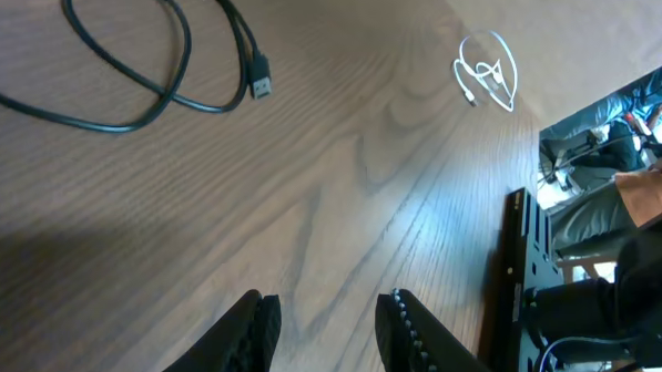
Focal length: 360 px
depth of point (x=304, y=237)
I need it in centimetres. 23.7 centimetres
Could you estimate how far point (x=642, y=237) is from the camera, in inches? 11.1 inches
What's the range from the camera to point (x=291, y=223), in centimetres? 23.5 centimetres
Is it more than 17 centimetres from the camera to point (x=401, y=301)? no
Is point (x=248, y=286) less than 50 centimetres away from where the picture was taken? yes
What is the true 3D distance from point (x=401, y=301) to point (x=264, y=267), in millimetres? 135 millimetres
